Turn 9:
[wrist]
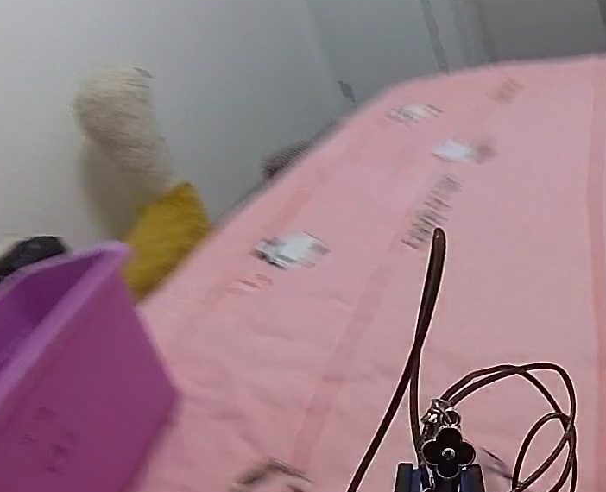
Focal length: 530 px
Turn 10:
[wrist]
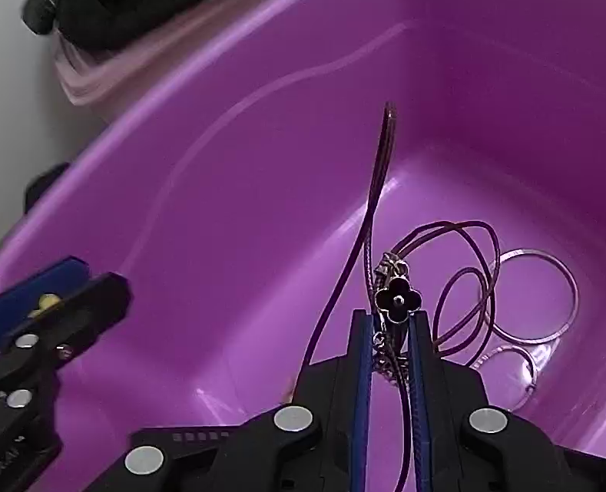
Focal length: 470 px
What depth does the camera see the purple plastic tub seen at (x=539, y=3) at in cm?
approximately 21.6cm
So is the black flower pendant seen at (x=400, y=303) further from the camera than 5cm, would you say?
yes
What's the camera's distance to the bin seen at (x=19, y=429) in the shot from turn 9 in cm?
approximately 37.0cm
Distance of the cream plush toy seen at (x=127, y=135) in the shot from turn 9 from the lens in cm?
approximately 171.1cm
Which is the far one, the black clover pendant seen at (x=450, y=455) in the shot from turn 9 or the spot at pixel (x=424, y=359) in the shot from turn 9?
the spot at pixel (x=424, y=359) in the shot from turn 9
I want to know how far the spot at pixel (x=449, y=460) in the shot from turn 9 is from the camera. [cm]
approximately 10.6cm
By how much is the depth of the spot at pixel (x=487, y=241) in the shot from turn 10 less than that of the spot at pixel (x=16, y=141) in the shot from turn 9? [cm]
136.6cm
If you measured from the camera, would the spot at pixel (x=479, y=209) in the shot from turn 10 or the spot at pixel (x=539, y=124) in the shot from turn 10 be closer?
the spot at pixel (x=539, y=124) in the shot from turn 10
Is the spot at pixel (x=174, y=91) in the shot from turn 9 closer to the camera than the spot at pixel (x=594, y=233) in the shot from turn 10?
no
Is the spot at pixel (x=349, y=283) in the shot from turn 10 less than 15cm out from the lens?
no
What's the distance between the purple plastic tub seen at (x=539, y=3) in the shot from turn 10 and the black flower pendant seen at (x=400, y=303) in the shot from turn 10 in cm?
approximately 20.9cm
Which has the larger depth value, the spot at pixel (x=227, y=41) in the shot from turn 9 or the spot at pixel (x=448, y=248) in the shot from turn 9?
the spot at pixel (x=227, y=41) in the shot from turn 9
